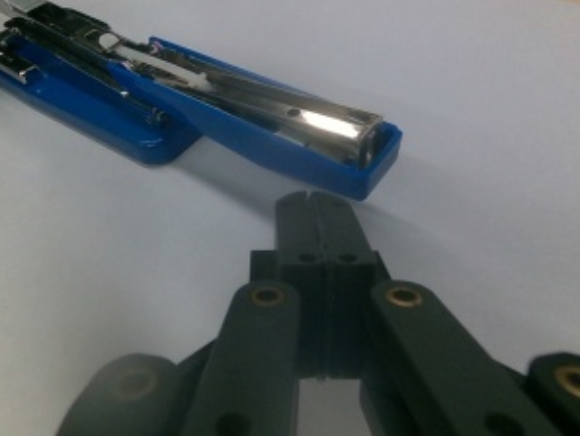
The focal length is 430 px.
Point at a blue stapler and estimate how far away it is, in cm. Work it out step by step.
Position in the image: (149, 94)
Opposite edges: (155, 163), (197, 54)
Size in the image = sqrt((197 - 155)^2 + (163 - 54)^2) = 117 px
Actual size ≈ 4.6 cm
Distance from the camera = focal length * actual size / size in the image = 430 * 4.6 / 117 = 16.9 cm
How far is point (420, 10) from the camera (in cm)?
23.6
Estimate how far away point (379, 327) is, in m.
0.064
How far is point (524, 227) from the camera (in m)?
0.143
